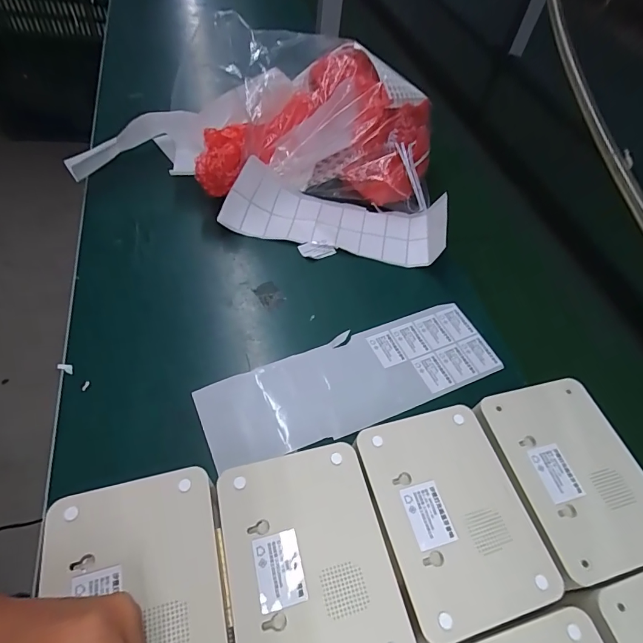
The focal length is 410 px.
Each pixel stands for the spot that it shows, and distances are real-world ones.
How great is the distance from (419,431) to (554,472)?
105 millimetres

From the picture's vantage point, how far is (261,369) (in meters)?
0.395

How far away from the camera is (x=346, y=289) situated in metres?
0.466

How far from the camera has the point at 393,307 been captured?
1.495ft

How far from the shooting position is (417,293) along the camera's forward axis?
47.1 centimetres

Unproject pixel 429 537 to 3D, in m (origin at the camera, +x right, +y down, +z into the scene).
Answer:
(0.074, 0.147, 0.279)

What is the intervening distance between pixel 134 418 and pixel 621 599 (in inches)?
15.17

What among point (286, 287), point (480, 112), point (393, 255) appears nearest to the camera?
point (286, 287)

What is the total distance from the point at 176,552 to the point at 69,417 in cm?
16.8

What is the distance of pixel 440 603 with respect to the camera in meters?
0.256

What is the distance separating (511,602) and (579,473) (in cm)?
11.2

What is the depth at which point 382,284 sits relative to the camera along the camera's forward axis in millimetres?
475

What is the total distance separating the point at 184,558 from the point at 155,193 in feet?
1.357

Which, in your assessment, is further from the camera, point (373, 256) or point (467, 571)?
point (373, 256)

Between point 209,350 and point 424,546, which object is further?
point 209,350

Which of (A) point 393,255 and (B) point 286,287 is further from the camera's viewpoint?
(A) point 393,255

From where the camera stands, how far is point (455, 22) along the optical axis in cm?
92.9

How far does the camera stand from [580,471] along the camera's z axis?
31.4 centimetres

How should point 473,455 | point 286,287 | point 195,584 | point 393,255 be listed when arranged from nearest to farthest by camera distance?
point 195,584 → point 473,455 → point 286,287 → point 393,255

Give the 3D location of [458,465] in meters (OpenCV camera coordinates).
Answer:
(0.103, 0.109, 0.310)

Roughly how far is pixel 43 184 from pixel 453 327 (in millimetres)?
1620

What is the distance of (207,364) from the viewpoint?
1.308 feet

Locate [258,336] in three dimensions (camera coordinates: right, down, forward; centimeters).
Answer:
(-6.5, 1.5, 42.2)
